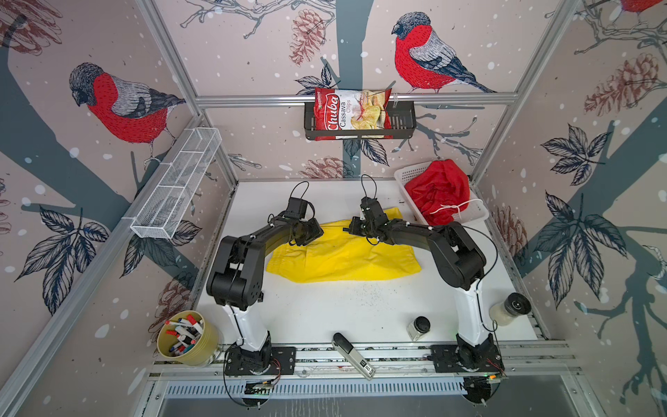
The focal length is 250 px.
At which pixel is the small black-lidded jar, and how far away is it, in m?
(416, 329), 0.717 m
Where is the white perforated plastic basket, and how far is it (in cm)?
(404, 173), 115.4 cm
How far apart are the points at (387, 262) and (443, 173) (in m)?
0.420
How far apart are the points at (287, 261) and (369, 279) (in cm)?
30.0
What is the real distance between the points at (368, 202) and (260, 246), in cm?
42.4
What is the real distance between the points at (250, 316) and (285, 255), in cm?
37.3
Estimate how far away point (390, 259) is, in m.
0.931
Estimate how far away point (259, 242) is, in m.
0.536
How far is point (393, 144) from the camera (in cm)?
116.8
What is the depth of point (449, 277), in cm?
57.4
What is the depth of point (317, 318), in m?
0.826
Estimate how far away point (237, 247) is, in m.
0.549
